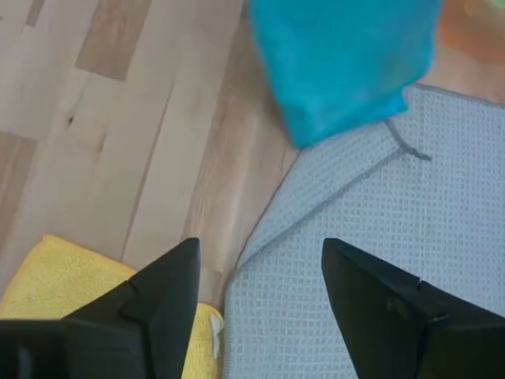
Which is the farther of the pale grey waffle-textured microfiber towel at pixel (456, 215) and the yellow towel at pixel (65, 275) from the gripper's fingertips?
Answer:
pale grey waffle-textured microfiber towel
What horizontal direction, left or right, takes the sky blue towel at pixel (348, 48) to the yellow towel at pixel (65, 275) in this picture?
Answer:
left
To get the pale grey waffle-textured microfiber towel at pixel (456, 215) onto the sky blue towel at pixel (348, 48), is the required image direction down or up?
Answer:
up
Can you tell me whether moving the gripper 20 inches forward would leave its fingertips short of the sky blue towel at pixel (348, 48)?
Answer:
no
